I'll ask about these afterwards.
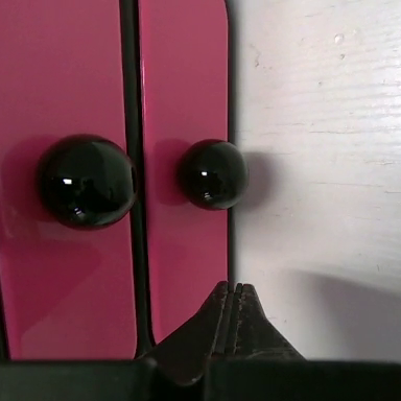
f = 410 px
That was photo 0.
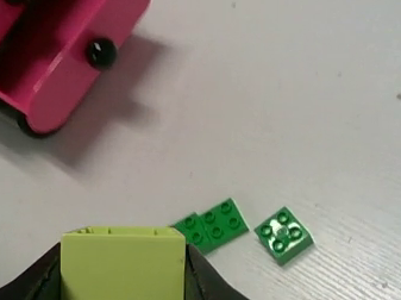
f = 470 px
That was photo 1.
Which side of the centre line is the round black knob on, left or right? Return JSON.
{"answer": "left"}
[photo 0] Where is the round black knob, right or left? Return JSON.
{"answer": "left"}
